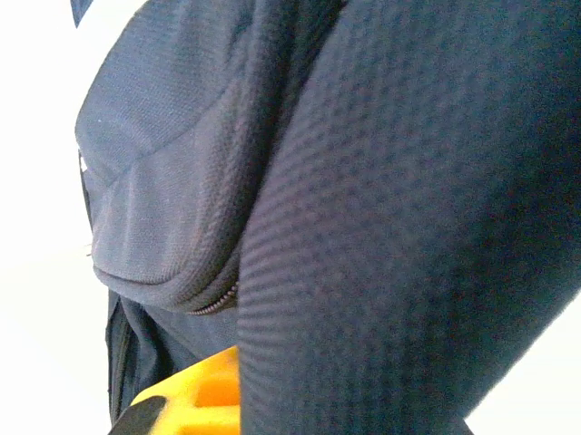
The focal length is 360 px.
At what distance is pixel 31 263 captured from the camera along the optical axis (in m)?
0.771

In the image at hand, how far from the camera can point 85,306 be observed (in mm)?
775

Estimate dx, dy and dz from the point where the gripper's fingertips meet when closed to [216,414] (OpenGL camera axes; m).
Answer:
(-0.014, 0.003, 0.035)

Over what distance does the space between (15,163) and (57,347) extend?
402mm

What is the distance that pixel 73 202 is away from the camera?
2.220ft

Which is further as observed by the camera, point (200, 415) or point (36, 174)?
point (36, 174)

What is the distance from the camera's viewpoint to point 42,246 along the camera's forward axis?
746mm

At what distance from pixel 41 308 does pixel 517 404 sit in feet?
2.810

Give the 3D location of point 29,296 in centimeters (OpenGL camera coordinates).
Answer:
(-55.3, -16.7, -73.8)

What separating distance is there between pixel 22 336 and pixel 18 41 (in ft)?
1.910

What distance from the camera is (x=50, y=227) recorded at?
2.319ft

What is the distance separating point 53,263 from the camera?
79.1cm

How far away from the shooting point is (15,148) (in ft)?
1.611

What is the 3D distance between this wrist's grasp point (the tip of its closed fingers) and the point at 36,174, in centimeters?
62.3

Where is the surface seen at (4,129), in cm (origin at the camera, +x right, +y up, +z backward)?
(-37.5, 11.5, -45.6)

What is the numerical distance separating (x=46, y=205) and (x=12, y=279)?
9.27 inches

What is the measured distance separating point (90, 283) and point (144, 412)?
34.37 inches

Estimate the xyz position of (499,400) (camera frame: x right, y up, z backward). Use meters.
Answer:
(0.108, -0.096, -0.183)

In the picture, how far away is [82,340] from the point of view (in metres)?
0.737

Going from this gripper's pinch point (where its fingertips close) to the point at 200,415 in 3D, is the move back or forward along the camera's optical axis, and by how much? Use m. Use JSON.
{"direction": "back", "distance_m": 0.036}

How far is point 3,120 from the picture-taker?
1.463ft

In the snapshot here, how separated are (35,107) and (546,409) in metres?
0.586
